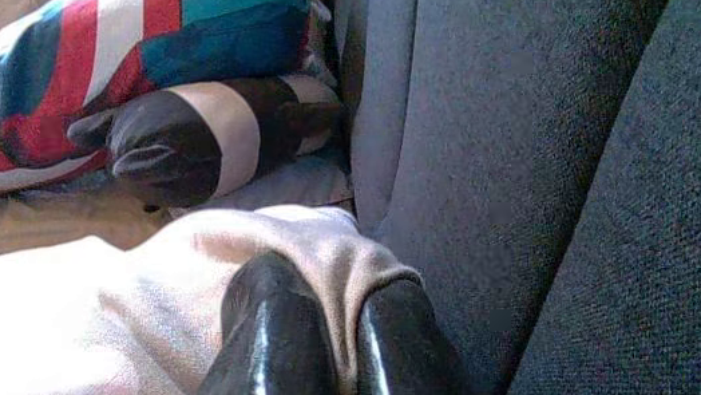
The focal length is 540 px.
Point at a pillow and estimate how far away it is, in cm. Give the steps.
Pixel: (187, 145)
Opposite edges: (193, 84), (228, 191)
Apparent size = √((228 − 193)² + (191 − 84)²) = 113 px
Actual size ≈ 13.2 cm
Depth = focal length × actual size ÷ apparent size = 540 × 13.2 ÷ 113 = 63.1 cm
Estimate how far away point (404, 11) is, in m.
0.39
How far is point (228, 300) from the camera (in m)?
0.09
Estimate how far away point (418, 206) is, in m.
0.33
